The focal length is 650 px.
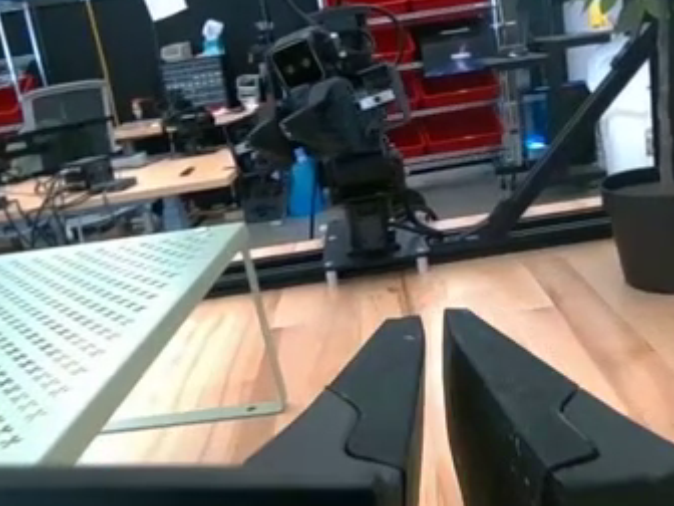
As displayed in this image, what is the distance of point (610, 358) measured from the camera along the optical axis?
493 millimetres

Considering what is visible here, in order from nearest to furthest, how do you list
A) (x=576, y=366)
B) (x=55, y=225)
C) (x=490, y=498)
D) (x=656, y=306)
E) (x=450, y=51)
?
1. (x=490, y=498)
2. (x=576, y=366)
3. (x=656, y=306)
4. (x=55, y=225)
5. (x=450, y=51)

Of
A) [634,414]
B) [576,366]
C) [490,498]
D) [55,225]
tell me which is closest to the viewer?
[490,498]

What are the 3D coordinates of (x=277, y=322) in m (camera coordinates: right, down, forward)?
(-0.060, 0.071, 0.679)

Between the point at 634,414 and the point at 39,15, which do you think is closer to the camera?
the point at 634,414

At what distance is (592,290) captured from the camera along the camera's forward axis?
2.022 feet

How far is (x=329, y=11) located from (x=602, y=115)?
1.148ft

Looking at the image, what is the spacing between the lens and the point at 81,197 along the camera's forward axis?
208.5 cm

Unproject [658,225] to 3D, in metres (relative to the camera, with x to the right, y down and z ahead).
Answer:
(0.284, -0.024, 0.555)

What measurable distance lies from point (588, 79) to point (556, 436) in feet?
13.880

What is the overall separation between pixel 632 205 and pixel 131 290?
0.435 metres

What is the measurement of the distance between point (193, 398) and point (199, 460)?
0.094 metres

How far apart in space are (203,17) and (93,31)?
2.522ft

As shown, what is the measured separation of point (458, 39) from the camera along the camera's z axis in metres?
4.323

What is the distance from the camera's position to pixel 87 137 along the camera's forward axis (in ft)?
10.253

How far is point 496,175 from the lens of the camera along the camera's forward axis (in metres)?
4.232

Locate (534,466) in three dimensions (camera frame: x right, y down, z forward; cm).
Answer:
(1.9, 2.1, 6.3)

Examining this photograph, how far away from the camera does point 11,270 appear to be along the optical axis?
0.432 m

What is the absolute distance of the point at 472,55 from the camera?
432.1 cm

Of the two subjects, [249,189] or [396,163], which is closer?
[396,163]

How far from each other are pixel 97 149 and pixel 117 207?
4.218 ft

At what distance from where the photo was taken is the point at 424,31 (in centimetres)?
435.4

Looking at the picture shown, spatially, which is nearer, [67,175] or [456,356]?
[456,356]
